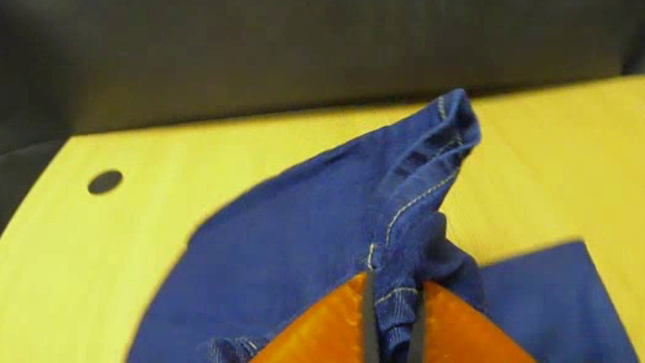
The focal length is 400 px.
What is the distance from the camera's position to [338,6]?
1.399 feet

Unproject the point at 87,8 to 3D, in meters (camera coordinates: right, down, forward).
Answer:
(-0.315, -0.225, 0.396)

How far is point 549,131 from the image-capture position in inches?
19.25

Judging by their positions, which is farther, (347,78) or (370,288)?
(347,78)

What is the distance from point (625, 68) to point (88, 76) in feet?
2.905

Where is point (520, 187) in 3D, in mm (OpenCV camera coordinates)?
(232, 14, 428)

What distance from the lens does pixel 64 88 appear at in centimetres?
48.8

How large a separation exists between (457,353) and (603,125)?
56.9 centimetres

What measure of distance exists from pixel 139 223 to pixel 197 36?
0.264 meters

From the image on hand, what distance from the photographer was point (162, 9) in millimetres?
411

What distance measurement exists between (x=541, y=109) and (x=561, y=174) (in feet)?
0.503

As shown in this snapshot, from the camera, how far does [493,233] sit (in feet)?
1.261

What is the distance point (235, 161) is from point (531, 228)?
0.368m

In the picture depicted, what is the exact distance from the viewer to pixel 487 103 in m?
0.547

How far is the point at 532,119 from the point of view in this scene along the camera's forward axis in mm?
510

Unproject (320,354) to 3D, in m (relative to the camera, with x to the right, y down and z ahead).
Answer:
(-0.003, 0.050, 0.093)

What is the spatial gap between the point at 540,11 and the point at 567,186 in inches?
11.01

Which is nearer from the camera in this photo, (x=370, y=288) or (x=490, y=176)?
(x=370, y=288)

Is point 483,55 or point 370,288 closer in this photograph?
point 370,288

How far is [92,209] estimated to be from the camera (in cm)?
46.8

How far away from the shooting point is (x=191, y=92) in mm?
512
